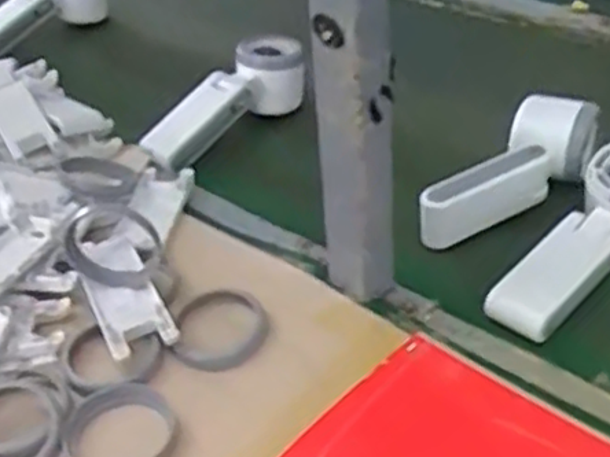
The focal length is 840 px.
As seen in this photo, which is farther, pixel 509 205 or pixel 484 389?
pixel 509 205

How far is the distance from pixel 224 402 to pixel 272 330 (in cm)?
5.7

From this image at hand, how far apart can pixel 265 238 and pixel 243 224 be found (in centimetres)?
2.5

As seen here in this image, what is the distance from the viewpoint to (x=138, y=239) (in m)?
0.577

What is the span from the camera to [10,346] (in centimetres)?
50.4

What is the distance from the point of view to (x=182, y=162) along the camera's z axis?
2.199 ft

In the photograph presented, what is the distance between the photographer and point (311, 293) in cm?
52.9

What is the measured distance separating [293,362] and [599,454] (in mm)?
172

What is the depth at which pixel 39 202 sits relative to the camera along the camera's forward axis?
589 millimetres

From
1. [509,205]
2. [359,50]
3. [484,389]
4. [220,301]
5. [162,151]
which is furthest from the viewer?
[162,151]

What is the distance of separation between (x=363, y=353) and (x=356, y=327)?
0.078 feet

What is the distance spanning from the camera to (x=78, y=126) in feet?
2.294

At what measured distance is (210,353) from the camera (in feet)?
1.615

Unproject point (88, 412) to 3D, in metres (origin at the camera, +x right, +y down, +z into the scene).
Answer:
(-0.119, 0.102, 0.458)

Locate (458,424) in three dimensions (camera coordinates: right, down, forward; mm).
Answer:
(81, 104, 444)

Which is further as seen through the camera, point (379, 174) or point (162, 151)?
point (162, 151)

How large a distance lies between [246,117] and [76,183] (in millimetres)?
165

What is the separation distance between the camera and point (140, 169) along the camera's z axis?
653 millimetres

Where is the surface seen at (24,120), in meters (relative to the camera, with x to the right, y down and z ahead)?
(-0.252, -0.097, 0.750)

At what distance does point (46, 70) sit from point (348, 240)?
1.212 feet

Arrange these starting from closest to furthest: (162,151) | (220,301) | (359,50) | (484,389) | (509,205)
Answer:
(359,50) → (484,389) → (220,301) → (509,205) → (162,151)

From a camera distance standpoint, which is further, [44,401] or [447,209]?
[447,209]

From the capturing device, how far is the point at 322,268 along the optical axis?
55.9 cm
